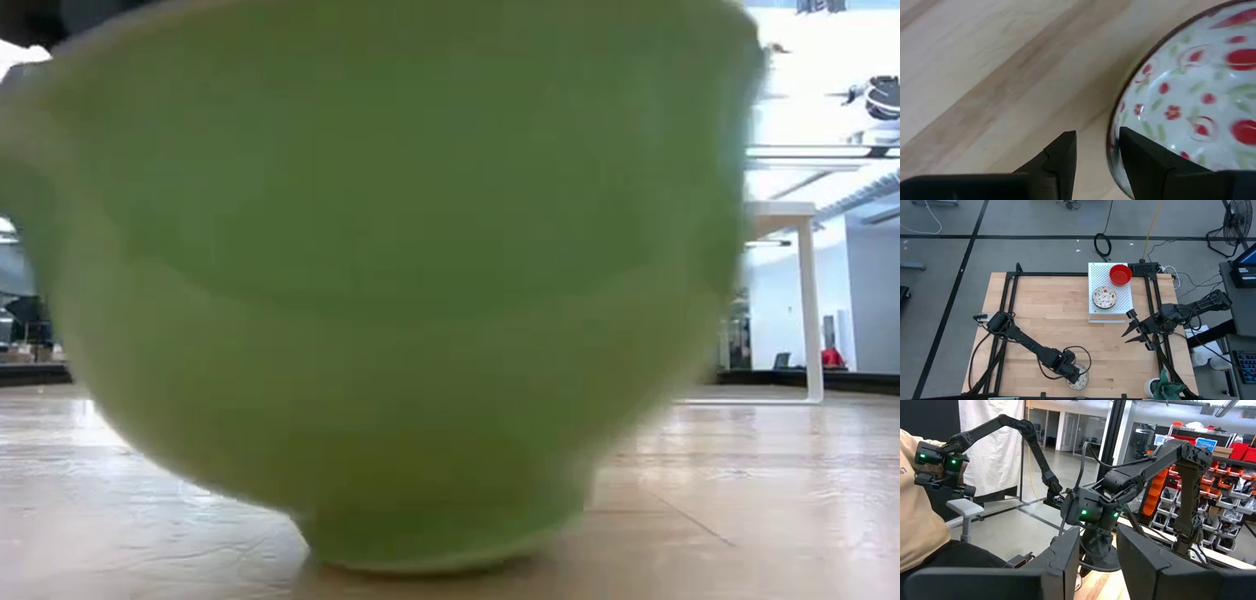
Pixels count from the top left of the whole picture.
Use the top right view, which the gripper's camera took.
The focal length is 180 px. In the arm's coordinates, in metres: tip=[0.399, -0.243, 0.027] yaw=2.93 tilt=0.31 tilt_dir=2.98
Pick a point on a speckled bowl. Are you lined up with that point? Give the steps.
Speckled bowl: pixel (1189, 94)
Where the gripper would land: (1080, 114)
Offset right in the picture ≈ 0.075 m
Offset up in the picture ≈ 0.016 m
Picture right, in the arm's axes = (cos(yaw), sin(yaw)) = (cos(2.93), sin(2.93)) = (-0.978, 0.210)
Picture up, in the arm's axes = (-sin(yaw), cos(yaw)) = (-0.210, -0.978)
Move = offset right × picture right + offset up × picture up = 0.075 × (-0.978, 0.210) + 0.016 × (-0.210, -0.978) = (-0.077, 0.000) m
New position = tip + move = (0.399, -0.243) + (-0.077, 0.000) = (0.322, -0.243) m
Distance to move = √((-0.077)² + 0.000²) = 0.077 m
Lined up (within 0.02 m)? 0.077 ≥ 0.02, so no
